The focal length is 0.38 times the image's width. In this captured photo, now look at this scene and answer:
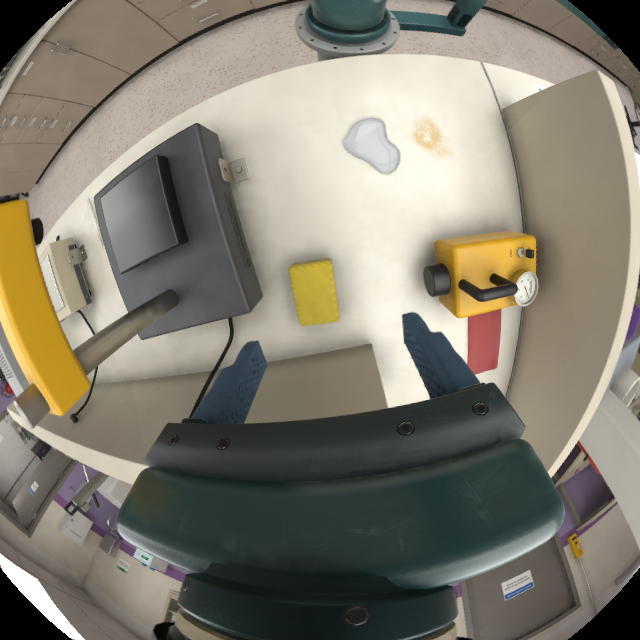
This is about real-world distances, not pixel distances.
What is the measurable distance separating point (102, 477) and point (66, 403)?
673 millimetres

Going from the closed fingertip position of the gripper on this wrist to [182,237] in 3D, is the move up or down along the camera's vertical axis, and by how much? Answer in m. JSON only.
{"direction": "up", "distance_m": 0.110}

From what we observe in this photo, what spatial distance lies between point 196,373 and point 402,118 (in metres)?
0.56

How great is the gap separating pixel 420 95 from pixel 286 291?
0.37 m

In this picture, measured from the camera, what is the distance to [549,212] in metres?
0.21

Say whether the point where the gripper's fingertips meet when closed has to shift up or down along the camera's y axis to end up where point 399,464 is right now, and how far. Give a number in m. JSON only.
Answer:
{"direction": "down", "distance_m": 0.018}

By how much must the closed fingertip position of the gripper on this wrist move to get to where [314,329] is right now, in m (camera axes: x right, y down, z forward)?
(-0.015, 0.001, 0.229)

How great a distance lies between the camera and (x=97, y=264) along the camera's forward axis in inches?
13.78

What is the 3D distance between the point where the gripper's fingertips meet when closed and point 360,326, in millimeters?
230

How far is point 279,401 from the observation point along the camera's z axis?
305 mm

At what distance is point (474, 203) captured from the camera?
0.28 m

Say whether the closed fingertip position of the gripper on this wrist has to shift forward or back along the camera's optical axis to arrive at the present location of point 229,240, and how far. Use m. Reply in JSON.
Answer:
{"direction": "forward", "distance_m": 0.110}

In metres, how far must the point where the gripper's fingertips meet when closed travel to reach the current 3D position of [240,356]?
0.06

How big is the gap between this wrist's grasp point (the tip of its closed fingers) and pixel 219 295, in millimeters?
193

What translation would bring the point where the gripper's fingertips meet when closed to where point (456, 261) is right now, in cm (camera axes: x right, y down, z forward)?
(15.8, -8.4, 10.6)

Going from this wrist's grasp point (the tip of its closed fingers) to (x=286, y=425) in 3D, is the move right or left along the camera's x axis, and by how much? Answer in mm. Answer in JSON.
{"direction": "left", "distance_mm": 16}

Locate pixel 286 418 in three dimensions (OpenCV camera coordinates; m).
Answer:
(-0.040, 0.117, 0.273)

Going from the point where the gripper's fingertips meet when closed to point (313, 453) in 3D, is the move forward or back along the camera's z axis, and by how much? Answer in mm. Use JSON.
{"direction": "back", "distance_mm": 99}

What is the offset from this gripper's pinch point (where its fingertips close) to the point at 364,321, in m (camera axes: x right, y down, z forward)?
(0.062, -0.011, 0.219)

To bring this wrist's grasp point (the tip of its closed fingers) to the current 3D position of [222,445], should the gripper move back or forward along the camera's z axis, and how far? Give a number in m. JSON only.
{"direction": "back", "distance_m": 0.093}
